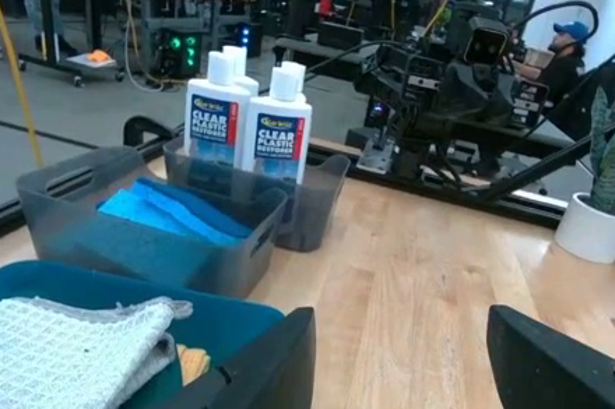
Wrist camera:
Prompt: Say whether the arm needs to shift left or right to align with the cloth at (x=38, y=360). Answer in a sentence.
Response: Relative to the gripper, the cloth at (x=38, y=360) is on the left.

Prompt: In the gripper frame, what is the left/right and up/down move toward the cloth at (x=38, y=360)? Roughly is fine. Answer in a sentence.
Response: The alignment correction needed for the cloth at (x=38, y=360) in the gripper's frame is 16cm left and 7cm down.

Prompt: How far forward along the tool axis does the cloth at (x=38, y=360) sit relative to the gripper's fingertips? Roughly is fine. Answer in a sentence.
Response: The axial distance from the jaws to the cloth at (x=38, y=360) is 8cm.

